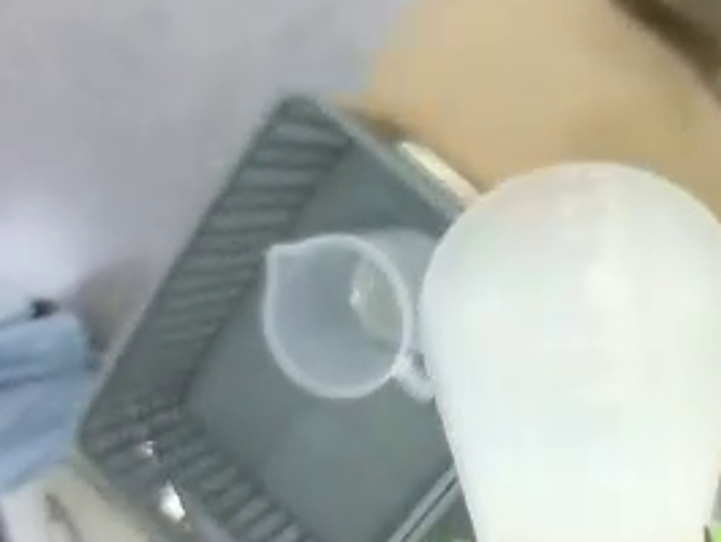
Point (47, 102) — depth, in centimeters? 194.7 cm, roughly.
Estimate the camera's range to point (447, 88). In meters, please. About 0.669 m from the camera.
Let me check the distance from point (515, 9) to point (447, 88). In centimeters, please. I'd say 7.1 cm.
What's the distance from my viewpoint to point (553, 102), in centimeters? Somewhere near 64.0 cm.
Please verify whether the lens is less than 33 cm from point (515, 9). no
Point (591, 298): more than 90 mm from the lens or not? yes
